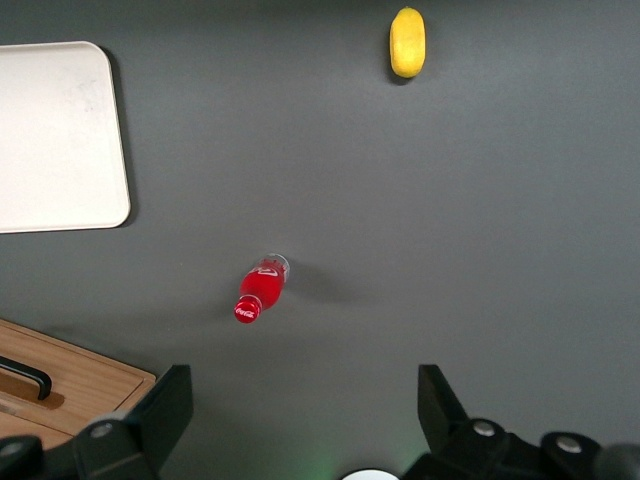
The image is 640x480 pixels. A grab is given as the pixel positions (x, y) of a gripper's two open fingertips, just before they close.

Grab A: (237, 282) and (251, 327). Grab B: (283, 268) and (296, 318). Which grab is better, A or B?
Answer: A

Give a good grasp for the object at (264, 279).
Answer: [[240, 277], [260, 330]]

